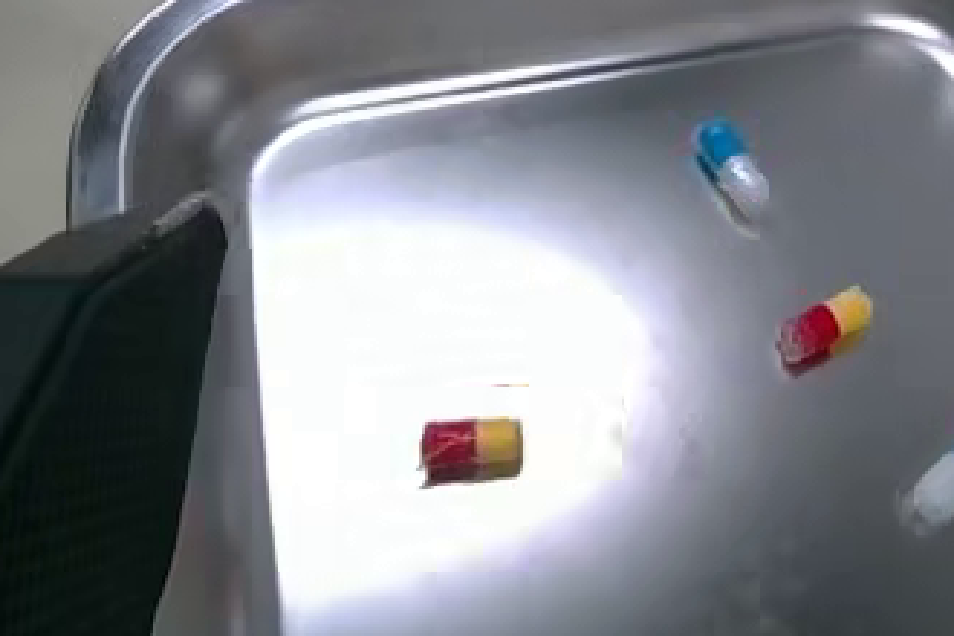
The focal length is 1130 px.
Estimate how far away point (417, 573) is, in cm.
19.3
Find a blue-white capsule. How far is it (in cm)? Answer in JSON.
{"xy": [724, 157], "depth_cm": 24.2}
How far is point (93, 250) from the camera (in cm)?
8.0
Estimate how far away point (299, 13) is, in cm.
24.0
